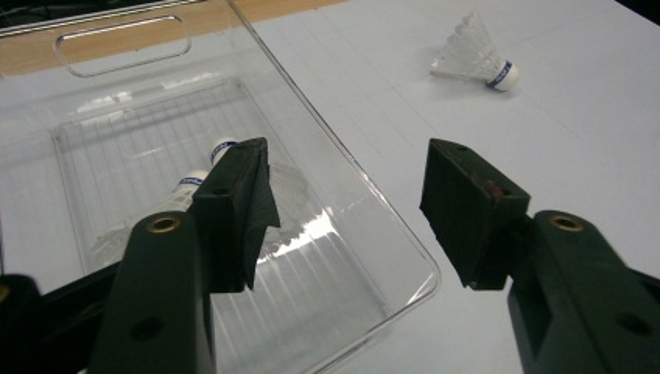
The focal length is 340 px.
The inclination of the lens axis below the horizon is 56 degrees.
